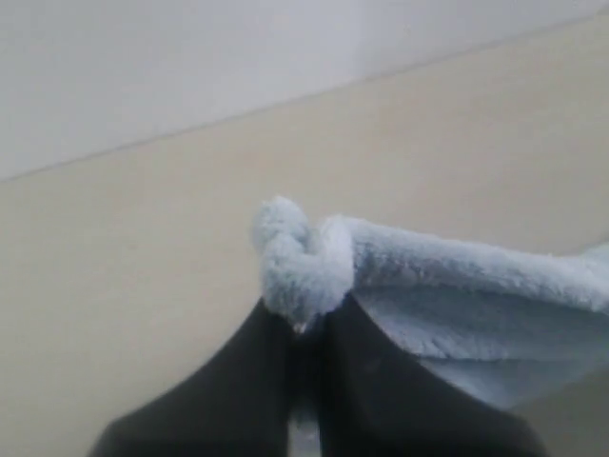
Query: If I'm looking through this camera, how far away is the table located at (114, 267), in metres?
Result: 0.518
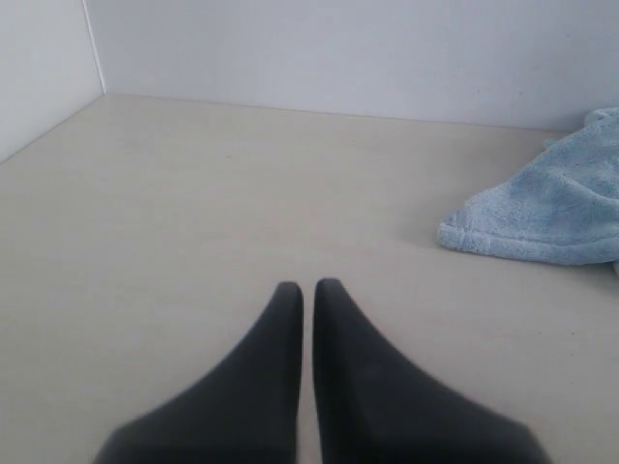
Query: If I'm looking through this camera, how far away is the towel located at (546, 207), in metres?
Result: 0.455
